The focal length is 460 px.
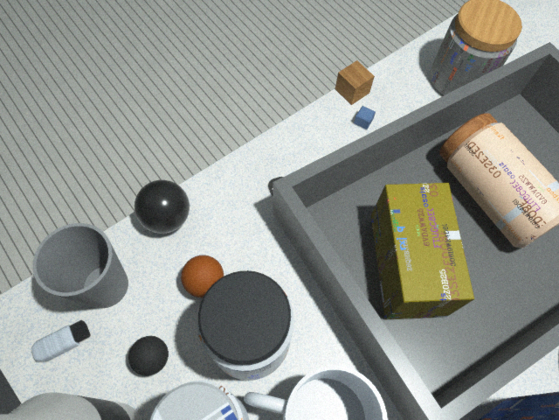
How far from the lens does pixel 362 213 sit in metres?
0.52

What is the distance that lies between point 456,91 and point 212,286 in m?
0.34

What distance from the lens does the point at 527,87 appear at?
0.58 meters

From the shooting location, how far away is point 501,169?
46.7cm

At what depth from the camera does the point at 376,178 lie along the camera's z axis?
0.54m

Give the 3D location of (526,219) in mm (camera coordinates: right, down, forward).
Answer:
(246, 9, 454)

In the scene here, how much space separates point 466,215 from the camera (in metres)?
0.52

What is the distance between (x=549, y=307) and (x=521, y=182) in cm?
13.7

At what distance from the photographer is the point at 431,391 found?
44.1 cm

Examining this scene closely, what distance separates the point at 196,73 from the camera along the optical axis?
4.619 feet

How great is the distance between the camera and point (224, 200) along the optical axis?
0.53 metres

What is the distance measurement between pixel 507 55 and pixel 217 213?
0.38 metres

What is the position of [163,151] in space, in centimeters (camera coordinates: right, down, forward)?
(-32.2, -16.1, 128.7)

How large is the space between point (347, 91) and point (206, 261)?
28.2 cm

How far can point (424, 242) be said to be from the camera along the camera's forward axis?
42.5cm

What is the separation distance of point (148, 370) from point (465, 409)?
27.5 centimetres

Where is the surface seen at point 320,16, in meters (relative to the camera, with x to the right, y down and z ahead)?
(0.137, -0.640, 1.520)

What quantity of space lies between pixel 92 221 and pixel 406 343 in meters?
0.96
